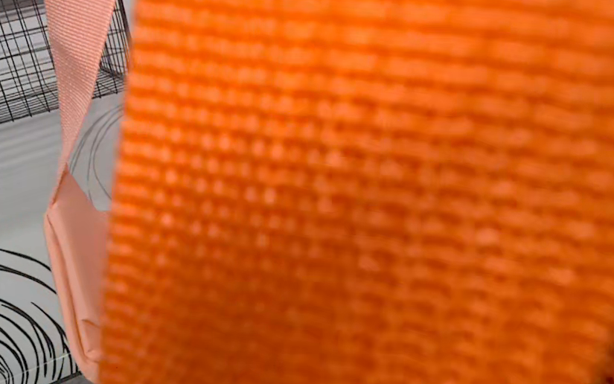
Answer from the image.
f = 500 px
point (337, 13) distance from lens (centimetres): 5.1
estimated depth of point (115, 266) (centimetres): 5.4
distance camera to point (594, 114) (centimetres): 5.2
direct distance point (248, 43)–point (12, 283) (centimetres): 60.9
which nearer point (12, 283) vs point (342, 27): point (342, 27)
